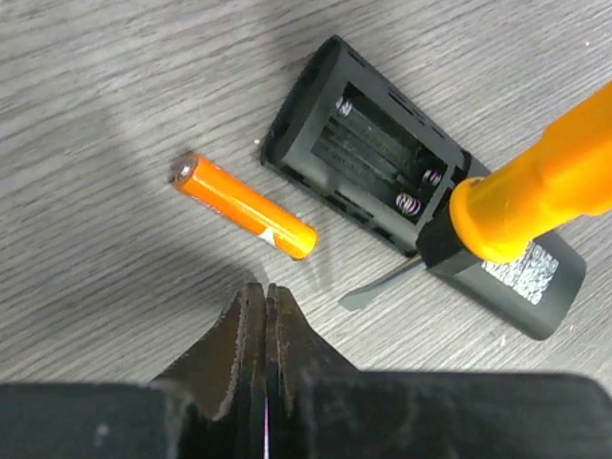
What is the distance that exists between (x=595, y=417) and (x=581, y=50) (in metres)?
0.210

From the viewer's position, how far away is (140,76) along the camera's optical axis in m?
0.122

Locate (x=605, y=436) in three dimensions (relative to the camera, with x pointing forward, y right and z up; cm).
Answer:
(3.4, 1.9, -1.3)

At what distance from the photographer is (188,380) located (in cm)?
7.9

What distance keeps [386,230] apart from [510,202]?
6.5 centimetres

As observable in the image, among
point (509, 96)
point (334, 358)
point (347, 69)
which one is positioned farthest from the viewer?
point (509, 96)

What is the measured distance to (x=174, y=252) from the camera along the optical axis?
0.137 metres

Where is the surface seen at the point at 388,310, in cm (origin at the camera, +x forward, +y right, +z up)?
(18.5, 2.8, -2.8)

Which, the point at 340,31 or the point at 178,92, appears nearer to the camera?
the point at 178,92

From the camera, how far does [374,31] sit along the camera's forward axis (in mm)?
154

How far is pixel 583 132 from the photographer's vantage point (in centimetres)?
8.5

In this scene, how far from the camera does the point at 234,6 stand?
0.428 feet

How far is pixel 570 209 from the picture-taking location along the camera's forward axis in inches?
3.63

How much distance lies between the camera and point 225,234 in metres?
0.144

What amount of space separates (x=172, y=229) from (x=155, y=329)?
0.090 ft

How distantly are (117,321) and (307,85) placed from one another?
0.079 m

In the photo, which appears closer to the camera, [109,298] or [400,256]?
[109,298]

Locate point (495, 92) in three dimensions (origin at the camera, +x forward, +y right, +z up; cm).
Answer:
(18.7, 6.6, 4.8)

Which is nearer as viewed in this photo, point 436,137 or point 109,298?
point 109,298

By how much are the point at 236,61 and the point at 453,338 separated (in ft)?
0.445

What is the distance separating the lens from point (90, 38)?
115mm

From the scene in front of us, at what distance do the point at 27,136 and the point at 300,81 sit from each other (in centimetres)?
7.0

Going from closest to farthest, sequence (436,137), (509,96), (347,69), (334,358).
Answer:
1. (334,358)
2. (347,69)
3. (436,137)
4. (509,96)
